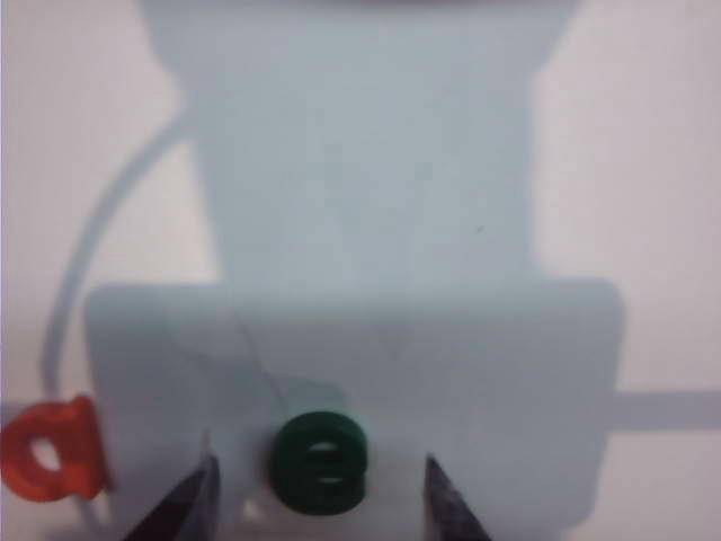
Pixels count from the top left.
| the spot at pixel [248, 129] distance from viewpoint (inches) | 4.0 |
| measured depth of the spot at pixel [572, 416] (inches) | 4.8 |
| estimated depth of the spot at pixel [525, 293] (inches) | 4.5 |
